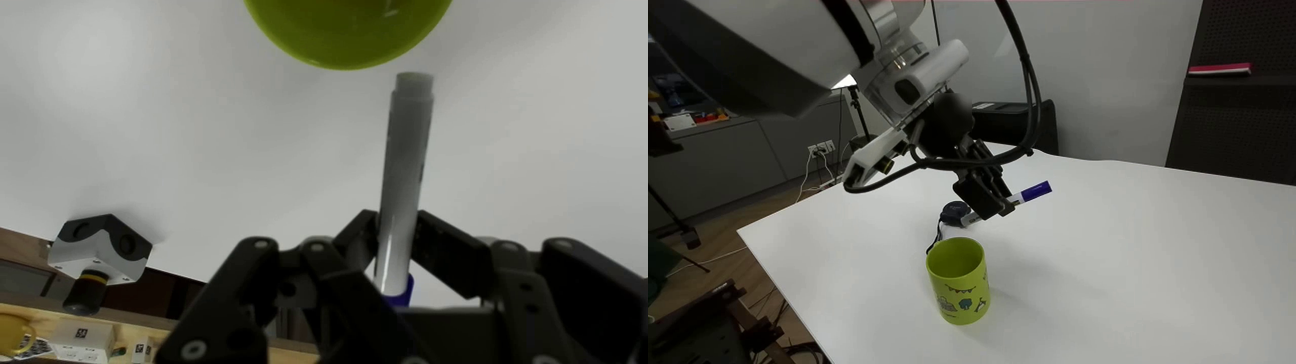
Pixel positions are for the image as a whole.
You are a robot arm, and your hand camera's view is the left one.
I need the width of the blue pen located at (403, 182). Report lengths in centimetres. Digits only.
1.5
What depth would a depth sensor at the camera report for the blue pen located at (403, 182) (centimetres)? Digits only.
14.3
